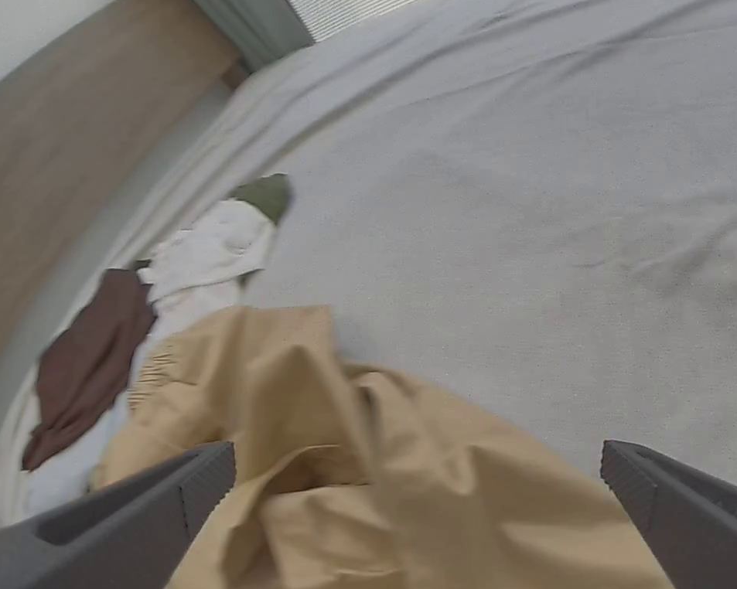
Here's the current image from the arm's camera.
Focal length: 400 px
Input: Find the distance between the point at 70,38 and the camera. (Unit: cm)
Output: 79.9 cm
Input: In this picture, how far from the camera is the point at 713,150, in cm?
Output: 22.0 cm
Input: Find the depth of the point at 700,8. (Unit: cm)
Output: 30.2 cm
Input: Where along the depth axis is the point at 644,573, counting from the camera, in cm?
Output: 13.7 cm
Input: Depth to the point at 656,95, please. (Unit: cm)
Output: 27.8 cm
